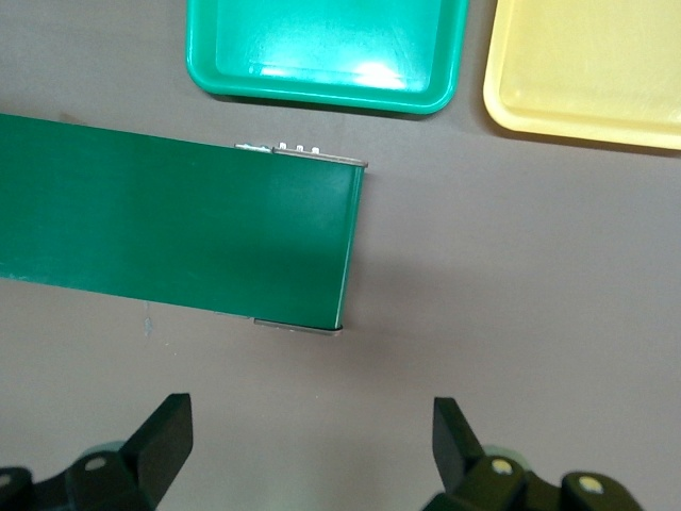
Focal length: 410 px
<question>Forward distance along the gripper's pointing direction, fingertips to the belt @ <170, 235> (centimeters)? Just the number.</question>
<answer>20.9</answer>
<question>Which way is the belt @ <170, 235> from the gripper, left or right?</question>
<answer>left</answer>
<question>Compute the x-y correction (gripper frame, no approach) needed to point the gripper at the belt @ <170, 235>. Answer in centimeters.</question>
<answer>left 14.0 and up 5.5</answer>
